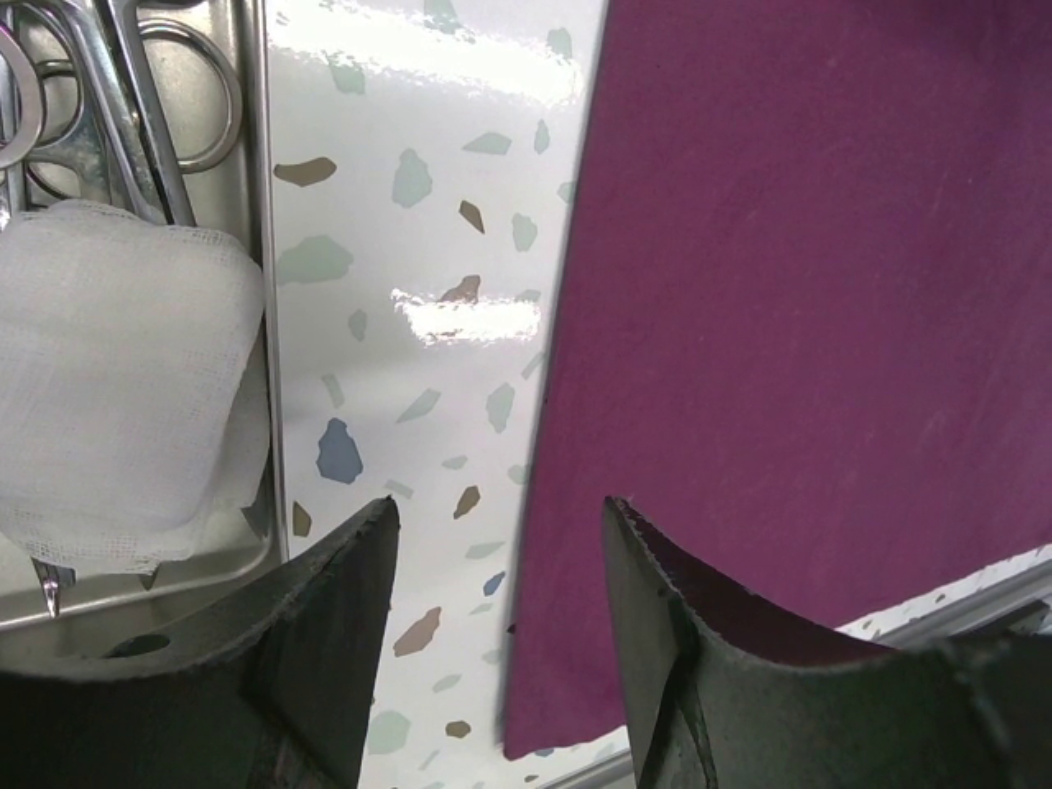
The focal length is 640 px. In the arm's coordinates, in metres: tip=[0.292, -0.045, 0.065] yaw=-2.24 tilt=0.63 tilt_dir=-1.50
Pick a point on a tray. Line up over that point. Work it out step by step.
Tray: pixel (260, 245)
Going straight down, the gripper lands at: (419, 411)
Gap right in the picture ≈ -0.037 m
Gap up in the picture ≈ 0.053 m
Picture right, in the arm's axes = (cos(yaw), sin(yaw)) = (cos(-2.24), sin(-2.24)) = (-0.620, -0.784)
Picture up, in the arm's axes = (-sin(yaw), cos(yaw)) = (0.784, -0.620)
Move = gap right · picture right + gap up · picture up = -0.037 · (-0.620, -0.784) + 0.053 · (0.784, -0.620) = (0.064, -0.004) m
Target = tip + move = (0.292, -0.045) + (0.064, -0.004) = (0.356, -0.049) m
Distance to move = √(0.064² + (-0.004)²) = 0.064 m
Lined up before moving (within 0.02 m)? 0.064 ≥ 0.02, so no
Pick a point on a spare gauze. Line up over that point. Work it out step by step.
Spare gauze: pixel (115, 395)
Going straight down, the gripper lands at: (419, 411)
Gap right in the picture ≈ -0.071 m
Gap up in the picture ≈ 0.030 m
Picture right, in the arm's axes = (cos(yaw), sin(yaw)) = (cos(-2.24), sin(-2.24)) = (-0.620, -0.784)
Picture up, in the arm's axes = (-sin(yaw), cos(yaw)) = (0.784, -0.620)
Move = gap right · picture right + gap up · picture up = -0.071 · (-0.620, -0.784) + 0.030 · (0.784, -0.620) = (0.068, 0.037) m
Target = tip + move = (0.292, -0.045) + (0.068, 0.037) = (0.360, -0.008) m
Distance to move = √(0.068² + 0.037²) = 0.077 m
Lined up before moving (within 0.02 m)? 0.077 ≥ 0.02, so no
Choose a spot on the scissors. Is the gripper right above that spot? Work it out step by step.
Scissors: pixel (156, 99)
Going straight down, the gripper lands at: (419, 411)
Gap right in the picture ≈ -0.053 m
Gap up in the picture ≈ 0.084 m
Picture right, in the arm's axes = (cos(yaw), sin(yaw)) = (cos(-2.24), sin(-2.24)) = (-0.620, -0.784)
Picture up, in the arm's axes = (-sin(yaw), cos(yaw)) = (0.784, -0.620)
Move = gap right · picture right + gap up · picture up = -0.053 · (-0.620, -0.784) + 0.084 · (0.784, -0.620) = (0.099, -0.011) m
Target = tip + move = (0.292, -0.045) + (0.099, -0.011) = (0.391, -0.056) m
Distance to move = √(0.099² + (-0.011)²) = 0.100 m
Lined up (within 0.02 m)? 0.100 ≥ 0.02, so no
